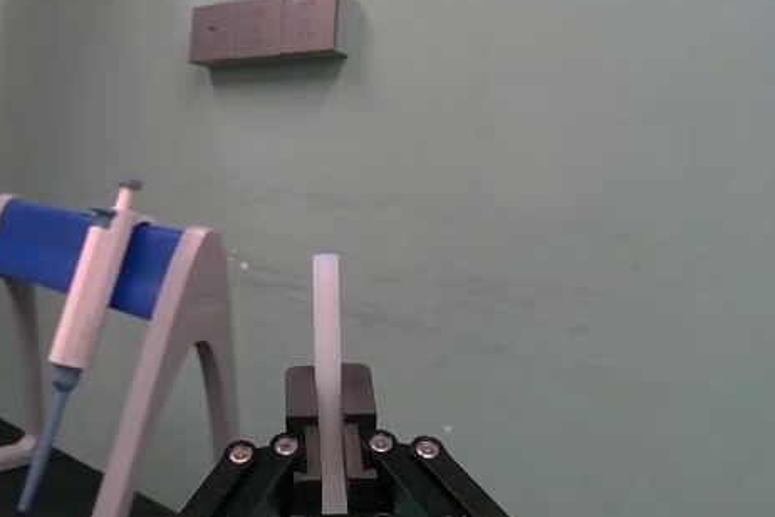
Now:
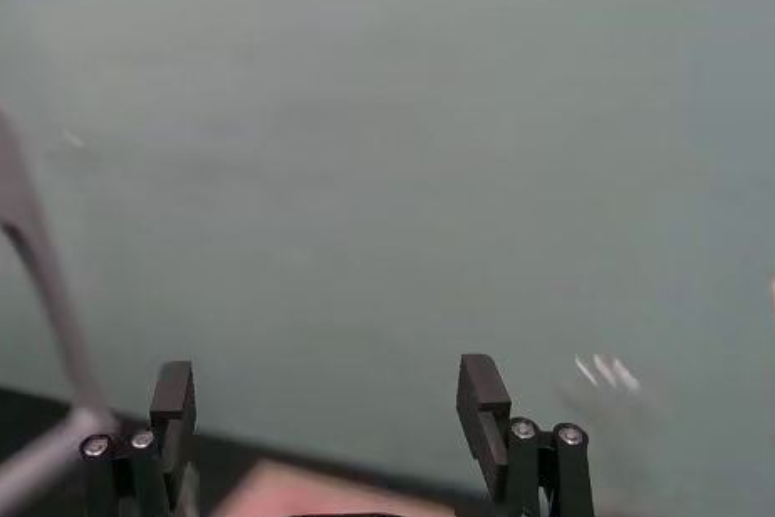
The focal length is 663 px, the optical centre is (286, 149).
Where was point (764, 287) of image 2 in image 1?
out of view
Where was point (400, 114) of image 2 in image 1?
[580, 296]
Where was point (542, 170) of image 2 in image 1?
[744, 384]
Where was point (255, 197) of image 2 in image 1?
[415, 354]
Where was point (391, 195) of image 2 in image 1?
[562, 380]
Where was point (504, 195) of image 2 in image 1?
[695, 404]
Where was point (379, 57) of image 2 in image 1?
[563, 235]
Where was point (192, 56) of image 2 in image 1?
[371, 205]
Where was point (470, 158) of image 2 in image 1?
[657, 355]
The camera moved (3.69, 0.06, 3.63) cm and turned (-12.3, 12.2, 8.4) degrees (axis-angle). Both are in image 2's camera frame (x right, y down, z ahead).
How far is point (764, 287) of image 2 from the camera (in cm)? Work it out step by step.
In image 1: out of view, so can't triangulate
Depth ≈ 56.3 cm
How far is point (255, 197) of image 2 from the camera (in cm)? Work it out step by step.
In image 1: (415, 354)
Lens distortion: small
Without the rotation = (415, 354) rotated by (12.3, -12.2, -8.4) degrees = (287, 193)
Shift in x = 287 − 255 = 32 px
Pixels from centre = 287 − 286 = 1 px
Depth = (focal length × move right − pixels from centre × move ahead) ÷ shift = (663 × 3.69 − 1 × 3.63) ÷ 32 = (2446.47 − 3.63) ÷ 32 = 2442.84 ÷ 32 = 76.3 cm
